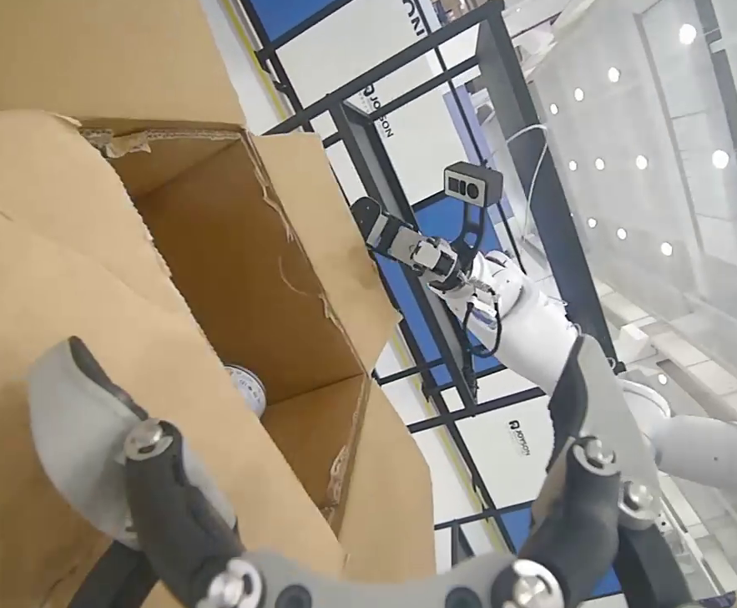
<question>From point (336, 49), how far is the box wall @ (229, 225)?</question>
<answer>299 centimeters</answer>
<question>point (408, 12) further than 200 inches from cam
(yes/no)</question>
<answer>No</answer>
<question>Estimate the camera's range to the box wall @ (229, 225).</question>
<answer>33 centimeters</answer>
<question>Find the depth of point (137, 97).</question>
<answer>19 centimeters</answer>
